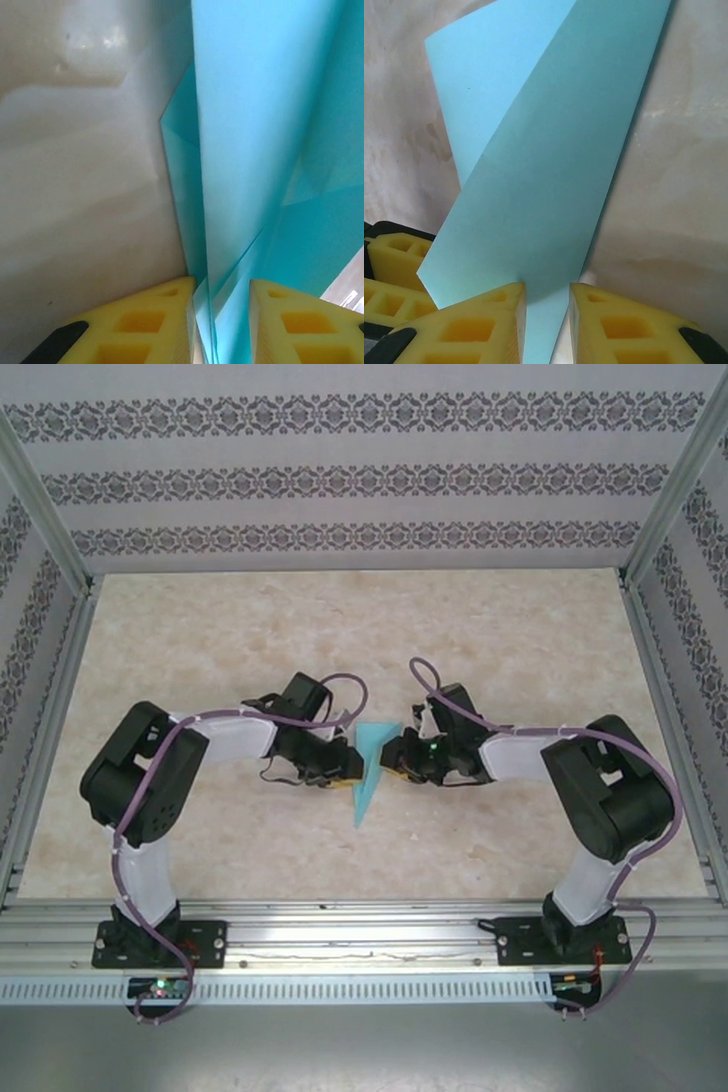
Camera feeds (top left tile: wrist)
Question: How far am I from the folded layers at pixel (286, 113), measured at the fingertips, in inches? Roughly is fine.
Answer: 2 in

